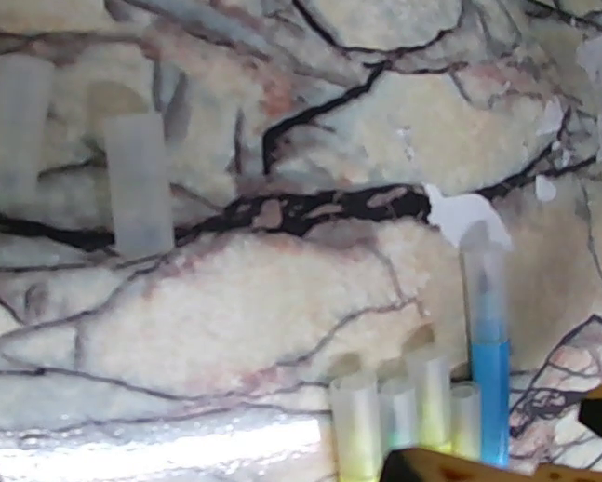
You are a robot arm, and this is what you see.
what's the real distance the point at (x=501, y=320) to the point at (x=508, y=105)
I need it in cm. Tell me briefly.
Straight-line distance, the point at (x=501, y=320) to the point at (x=508, y=105): 8.1 cm.
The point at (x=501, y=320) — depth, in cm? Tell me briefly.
In camera coordinates, the point at (x=501, y=320) has a depth of 22.3 cm.
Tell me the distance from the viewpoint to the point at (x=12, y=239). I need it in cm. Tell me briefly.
The estimated depth of the point at (x=12, y=239) from the camera is 14.7 cm.
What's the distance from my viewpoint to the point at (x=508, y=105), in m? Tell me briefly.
Relative to the camera, the point at (x=508, y=105) sits at a depth of 0.227 m.
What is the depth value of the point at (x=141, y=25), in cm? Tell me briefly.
From the lens, the point at (x=141, y=25) is about 15.6 cm away.
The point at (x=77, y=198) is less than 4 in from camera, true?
Nope.
